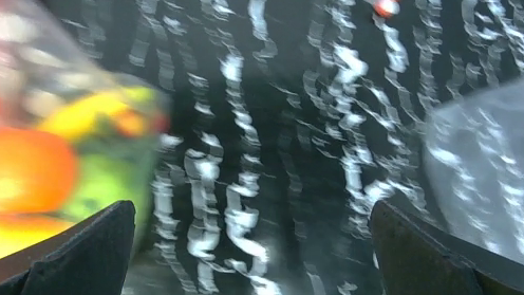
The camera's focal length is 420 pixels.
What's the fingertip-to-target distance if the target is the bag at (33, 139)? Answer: 227 millimeters
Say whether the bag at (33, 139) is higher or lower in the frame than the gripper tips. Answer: higher
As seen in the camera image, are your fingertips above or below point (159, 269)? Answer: above
